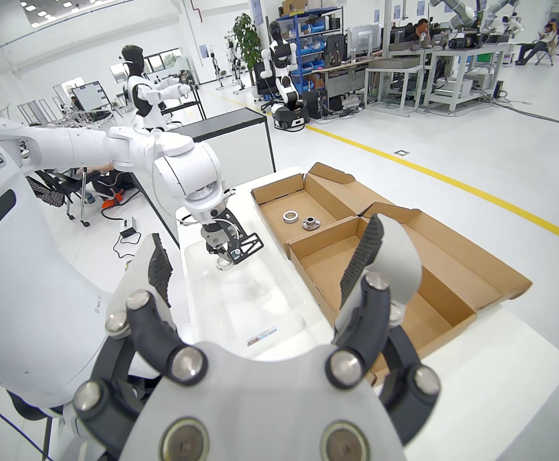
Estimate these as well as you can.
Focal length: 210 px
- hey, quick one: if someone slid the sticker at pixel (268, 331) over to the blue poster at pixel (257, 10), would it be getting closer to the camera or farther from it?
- Farther.
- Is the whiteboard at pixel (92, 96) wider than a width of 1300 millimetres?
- No.
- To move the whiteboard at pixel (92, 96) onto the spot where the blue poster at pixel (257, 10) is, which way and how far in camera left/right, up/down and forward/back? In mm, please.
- Right: 3334 millimetres, up: 2002 millimetres, forward: 187 millimetres.
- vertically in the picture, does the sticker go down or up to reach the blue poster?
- Up.
